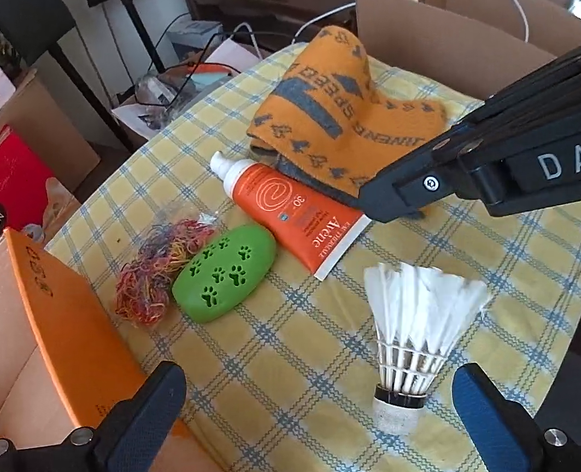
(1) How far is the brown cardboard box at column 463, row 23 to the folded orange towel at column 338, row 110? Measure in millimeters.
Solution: 198 mm
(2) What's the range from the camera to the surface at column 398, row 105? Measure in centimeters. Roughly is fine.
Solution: 28 cm
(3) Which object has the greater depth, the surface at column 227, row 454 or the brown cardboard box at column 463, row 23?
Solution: The brown cardboard box at column 463, row 23
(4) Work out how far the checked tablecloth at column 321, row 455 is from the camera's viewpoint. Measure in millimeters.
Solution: 153 mm
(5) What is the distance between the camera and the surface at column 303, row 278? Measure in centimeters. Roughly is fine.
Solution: 21 cm
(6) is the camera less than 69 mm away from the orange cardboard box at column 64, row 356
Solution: No
